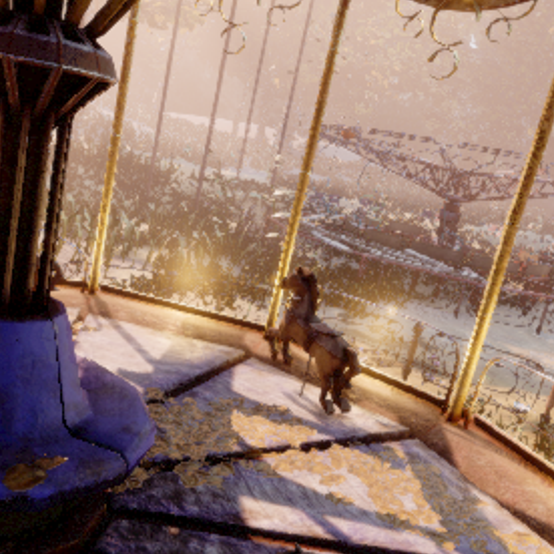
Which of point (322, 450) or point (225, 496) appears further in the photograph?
point (322, 450)

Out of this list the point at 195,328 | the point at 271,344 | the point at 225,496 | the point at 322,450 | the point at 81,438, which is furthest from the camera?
the point at 195,328

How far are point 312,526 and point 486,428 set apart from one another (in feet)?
7.63

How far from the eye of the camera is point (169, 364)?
5410 mm

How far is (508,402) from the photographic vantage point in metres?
10.9

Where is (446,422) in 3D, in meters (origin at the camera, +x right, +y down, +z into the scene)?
(1.31, 1.18, 5.37)

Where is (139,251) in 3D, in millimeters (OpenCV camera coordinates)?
(-3738, -631, 16756)

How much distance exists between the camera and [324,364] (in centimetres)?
507

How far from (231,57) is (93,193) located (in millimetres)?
56248

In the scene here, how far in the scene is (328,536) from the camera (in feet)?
11.4

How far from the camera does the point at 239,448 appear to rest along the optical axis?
420cm

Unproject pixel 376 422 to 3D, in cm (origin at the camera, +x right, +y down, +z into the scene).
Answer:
(74, 116, 517)

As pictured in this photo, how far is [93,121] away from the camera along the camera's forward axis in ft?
152

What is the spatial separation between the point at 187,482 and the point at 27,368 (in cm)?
138

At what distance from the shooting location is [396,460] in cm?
462

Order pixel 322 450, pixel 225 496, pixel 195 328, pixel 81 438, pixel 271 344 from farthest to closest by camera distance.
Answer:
1. pixel 195 328
2. pixel 271 344
3. pixel 322 450
4. pixel 225 496
5. pixel 81 438

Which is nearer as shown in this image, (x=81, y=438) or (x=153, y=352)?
(x=81, y=438)

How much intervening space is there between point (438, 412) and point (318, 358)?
1210 millimetres

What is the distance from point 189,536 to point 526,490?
2.44 meters

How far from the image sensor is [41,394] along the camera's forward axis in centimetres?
273

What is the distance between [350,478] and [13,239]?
269cm

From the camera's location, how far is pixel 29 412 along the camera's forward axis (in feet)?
8.78
